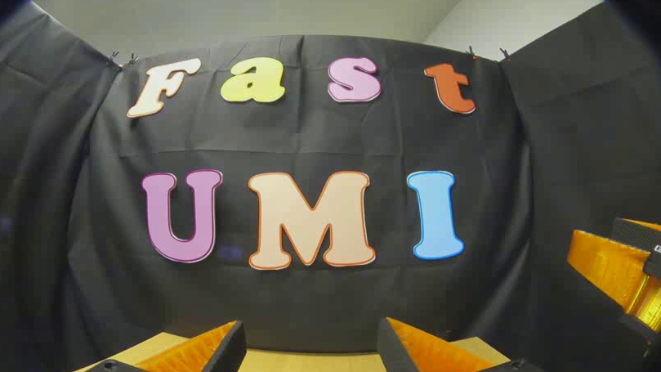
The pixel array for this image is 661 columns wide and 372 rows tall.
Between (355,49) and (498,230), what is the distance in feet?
2.92

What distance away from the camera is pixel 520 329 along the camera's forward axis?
55.8 centimetres

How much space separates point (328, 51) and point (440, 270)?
0.93m

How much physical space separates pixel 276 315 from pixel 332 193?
1.387 feet

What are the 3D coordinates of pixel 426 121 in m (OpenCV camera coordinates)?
(0.323, -0.250, 0.814)

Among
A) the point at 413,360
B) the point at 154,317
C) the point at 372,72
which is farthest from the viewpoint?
the point at 372,72

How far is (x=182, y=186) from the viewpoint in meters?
0.69

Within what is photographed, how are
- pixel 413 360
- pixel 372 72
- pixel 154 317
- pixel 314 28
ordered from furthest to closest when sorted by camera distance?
pixel 314 28, pixel 372 72, pixel 154 317, pixel 413 360

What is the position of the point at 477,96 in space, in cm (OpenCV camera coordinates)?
(59.1, -42.3, 87.8)

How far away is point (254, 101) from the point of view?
780 mm

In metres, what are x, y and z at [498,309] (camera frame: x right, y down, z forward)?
(0.560, 0.433, 0.630)

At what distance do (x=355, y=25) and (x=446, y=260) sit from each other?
2.20m

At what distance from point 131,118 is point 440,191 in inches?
43.16

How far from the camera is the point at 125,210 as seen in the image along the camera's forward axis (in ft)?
2.18

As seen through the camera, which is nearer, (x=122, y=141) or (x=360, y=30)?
(x=122, y=141)

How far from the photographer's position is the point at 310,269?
2.176 feet

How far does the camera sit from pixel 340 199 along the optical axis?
70.9 centimetres

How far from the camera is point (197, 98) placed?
76.8 cm

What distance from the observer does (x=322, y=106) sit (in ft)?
2.63

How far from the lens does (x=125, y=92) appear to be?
0.76 meters

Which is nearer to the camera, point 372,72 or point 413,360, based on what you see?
point 413,360

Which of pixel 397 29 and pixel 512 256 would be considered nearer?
pixel 512 256

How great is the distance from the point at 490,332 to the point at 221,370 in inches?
34.67
